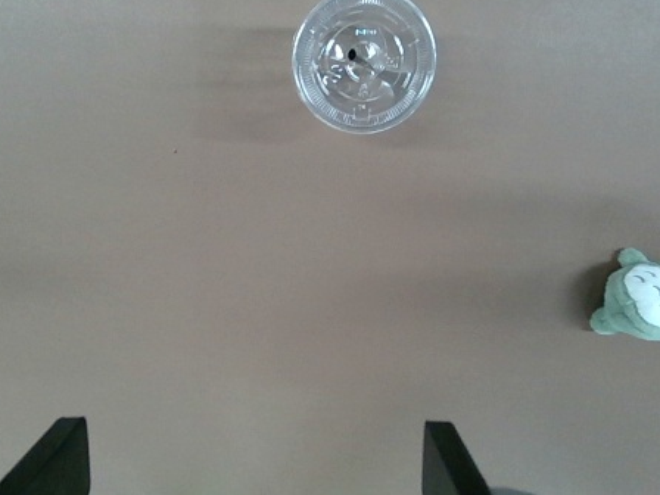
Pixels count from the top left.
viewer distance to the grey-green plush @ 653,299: 0.551 m
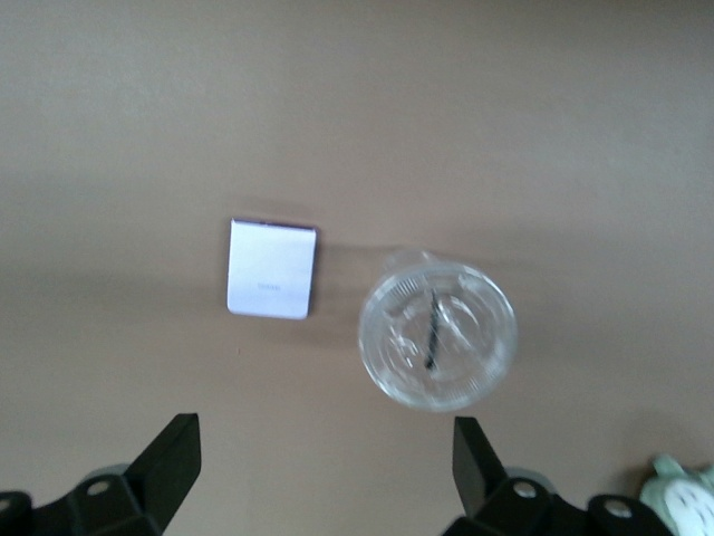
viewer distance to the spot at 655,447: 0.466 m
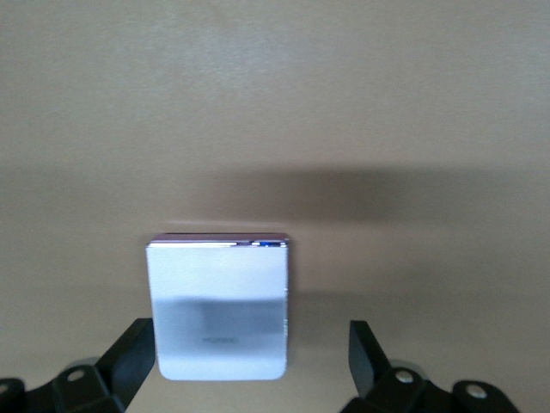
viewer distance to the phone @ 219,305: 0.176 m
